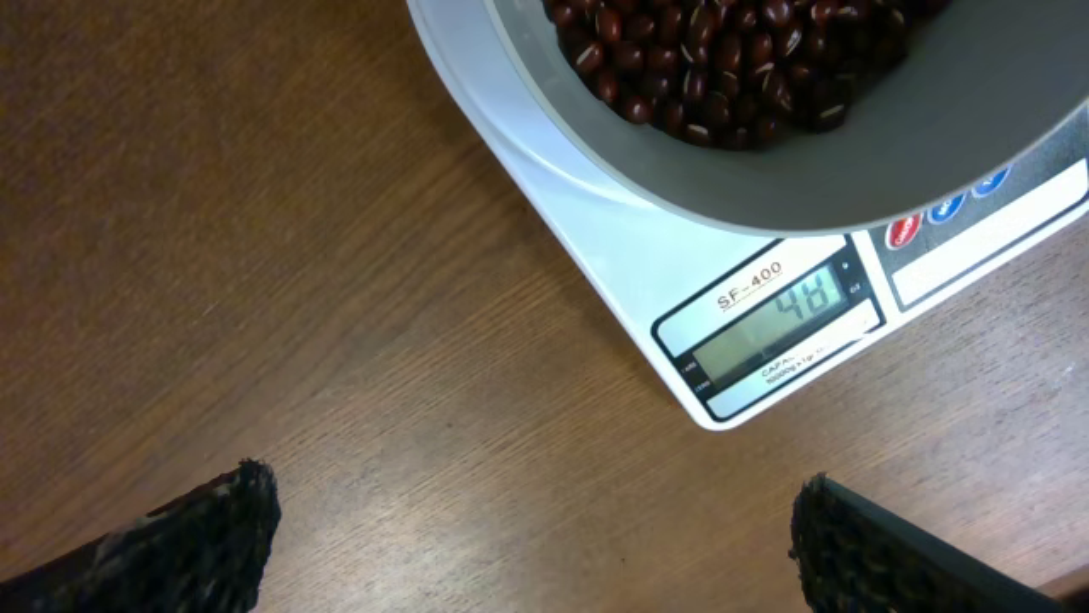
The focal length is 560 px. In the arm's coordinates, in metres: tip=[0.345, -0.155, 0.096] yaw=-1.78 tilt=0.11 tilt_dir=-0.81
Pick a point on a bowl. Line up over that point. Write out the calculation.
Bowl: pixel (989, 84)
Spot straight below the gripper: (525, 295)
Offset right in the image ≈ 0.089 m
Offset up in the image ≈ 0.068 m
Image right, in the arm's axes = (cos(yaw), sin(yaw)) = (cos(-1.78), sin(-1.78)) = (-0.208, -0.978)
Image up, in the arm's axes = (-sin(yaw), cos(yaw)) = (0.978, -0.208)
Move = offset right · image right + offset up · image up = 0.089 · (-0.208, -0.978) + 0.068 · (0.978, -0.208) = (0.048, -0.101) m
Goal = tip + move = (0.345, -0.155) + (0.048, -0.101) = (0.393, -0.256) m
Distance to move = √(0.048² + (-0.101)²) = 0.112 m
Lined up already (within 0.02 m)? 0.112 ≥ 0.02, so no
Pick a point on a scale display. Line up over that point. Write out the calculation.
Scale display: pixel (810, 297)
Spot straight below the gripper: (525, 295)
Offset right in the image ≈ 0.093 m
Offset up in the image ≈ 0.003 m
Image right, in the arm's axes = (cos(yaw), sin(yaw)) = (cos(-1.78), sin(-1.78)) = (-0.208, -0.978)
Image up, in the arm's axes = (-sin(yaw), cos(yaw)) = (0.978, -0.208)
Move = offset right · image right + offset up · image up = 0.093 · (-0.208, -0.978) + 0.003 · (0.978, -0.208) = (-0.016, -0.092) m
Goal = tip + move = (0.345, -0.155) + (-0.016, -0.092) = (0.329, -0.247) m
Distance to move = √((-0.016)² + (-0.092)²) = 0.093 m
Lined up already (within 0.02 m)? 0.093 ≥ 0.02, so no
